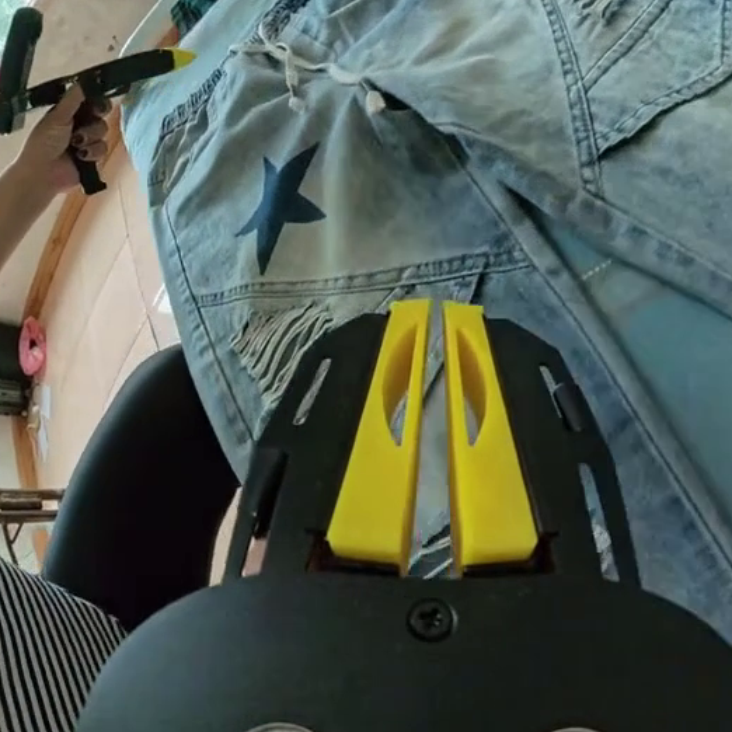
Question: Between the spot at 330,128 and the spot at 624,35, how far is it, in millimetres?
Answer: 217 millimetres

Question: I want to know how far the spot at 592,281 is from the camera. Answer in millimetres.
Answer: 172 millimetres

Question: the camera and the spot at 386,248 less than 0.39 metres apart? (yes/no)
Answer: Yes

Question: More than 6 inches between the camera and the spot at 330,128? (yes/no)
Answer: Yes

